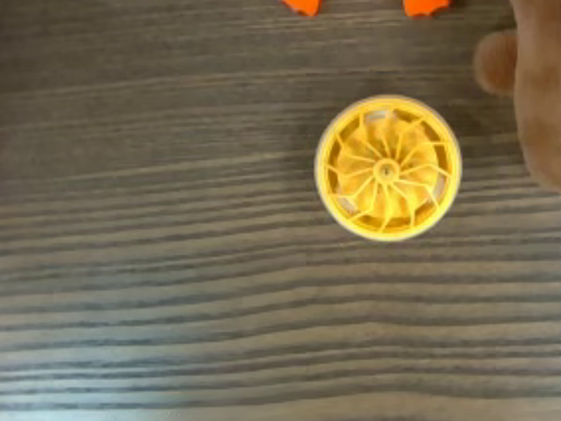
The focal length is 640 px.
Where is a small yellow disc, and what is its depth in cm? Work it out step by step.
Pixel: (388, 157)
Edge pixels: (315, 168), (461, 168)
Apparent size = 461 − 315 = 146 px
Real size ≈ 5.1 cm
Distance = focal length × real size ÷ apparent size = 640 × 5.1 ÷ 146 = 22.4 cm
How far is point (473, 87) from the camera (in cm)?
24.1
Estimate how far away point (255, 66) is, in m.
0.25
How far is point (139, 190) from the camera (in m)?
0.27
